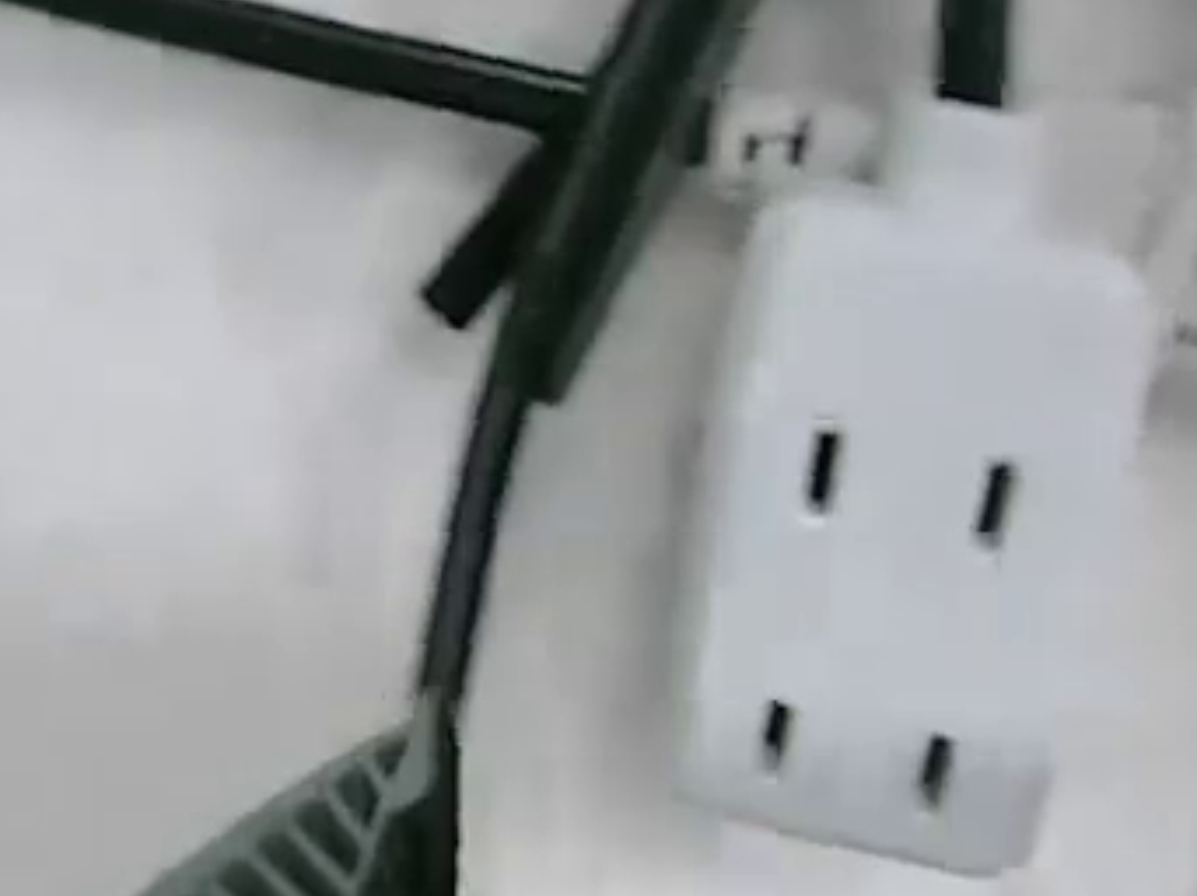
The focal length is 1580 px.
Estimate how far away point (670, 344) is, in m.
0.132
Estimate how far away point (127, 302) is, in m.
0.134
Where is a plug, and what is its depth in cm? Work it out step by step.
Pixel: (939, 369)
Edge pixels: (820, 837), (1000, 113)
Apparent span = √((1000 − 820)² + (837 − 113)²) = 746 px
True span ≈ 5.4 cm
Distance from the camera = focal length × true span / apparent span = 1580 × 5.4 / 746 = 11.4 cm
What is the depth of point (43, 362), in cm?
13.6
